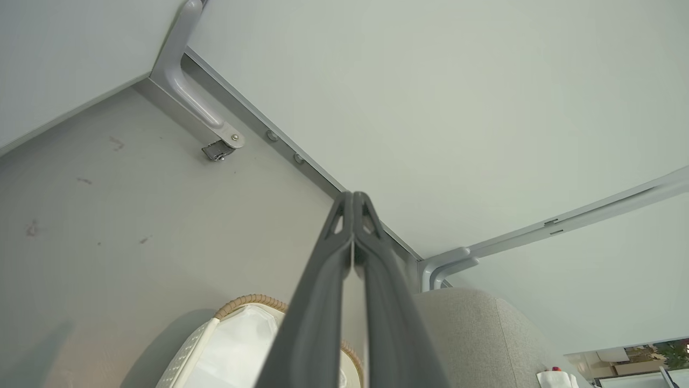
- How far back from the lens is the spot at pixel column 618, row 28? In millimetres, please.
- 413 millimetres.
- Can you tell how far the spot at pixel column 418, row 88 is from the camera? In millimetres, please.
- 540 millimetres.
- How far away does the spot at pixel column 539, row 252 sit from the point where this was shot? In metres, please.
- 0.801 metres.
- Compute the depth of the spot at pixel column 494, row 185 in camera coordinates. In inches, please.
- 26.3 inches.
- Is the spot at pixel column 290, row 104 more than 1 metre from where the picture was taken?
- No.
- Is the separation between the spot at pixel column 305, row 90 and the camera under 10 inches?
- No.
